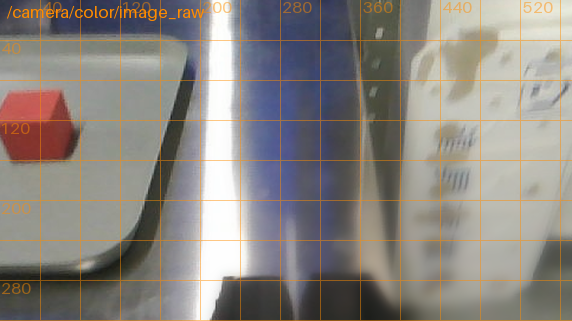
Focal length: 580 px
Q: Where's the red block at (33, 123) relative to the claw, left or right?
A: Left.
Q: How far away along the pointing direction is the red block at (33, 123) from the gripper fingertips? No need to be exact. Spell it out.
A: Twenty-five centimetres.
